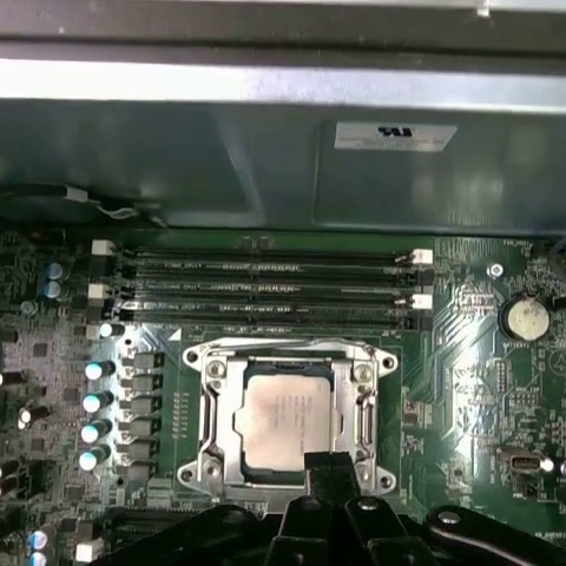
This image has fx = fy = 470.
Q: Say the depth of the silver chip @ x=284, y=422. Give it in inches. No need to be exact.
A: It's roughly 8 in from the lens.
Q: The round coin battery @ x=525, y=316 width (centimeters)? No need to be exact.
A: Somewhere near 2 cm.
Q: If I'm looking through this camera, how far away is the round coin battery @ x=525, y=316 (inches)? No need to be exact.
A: Depth: 9 in.
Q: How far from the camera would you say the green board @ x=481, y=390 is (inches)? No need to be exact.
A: Looks like 9 in.
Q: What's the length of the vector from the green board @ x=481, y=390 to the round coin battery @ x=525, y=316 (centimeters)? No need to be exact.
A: About 4 cm apart.
